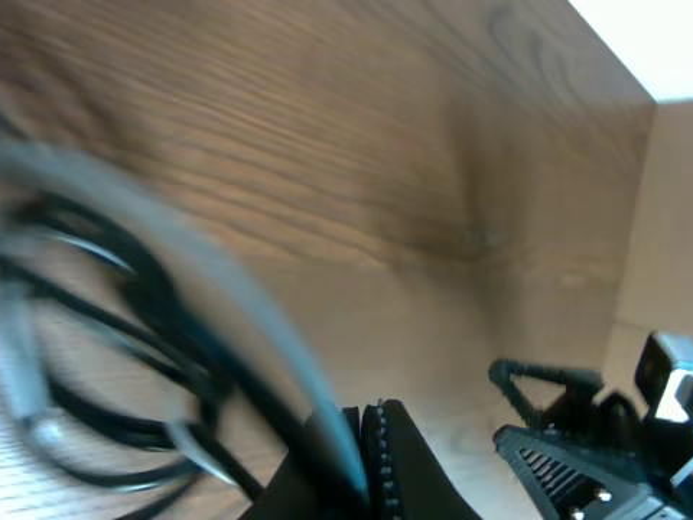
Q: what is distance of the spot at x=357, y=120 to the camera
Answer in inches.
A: The distance from the camera to the spot at x=357, y=120 is 14.8 in.
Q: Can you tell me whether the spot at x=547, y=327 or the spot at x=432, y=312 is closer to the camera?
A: Between the spot at x=547, y=327 and the spot at x=432, y=312, the one closer to the camera is the spot at x=432, y=312.
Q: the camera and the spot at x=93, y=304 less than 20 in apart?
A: yes
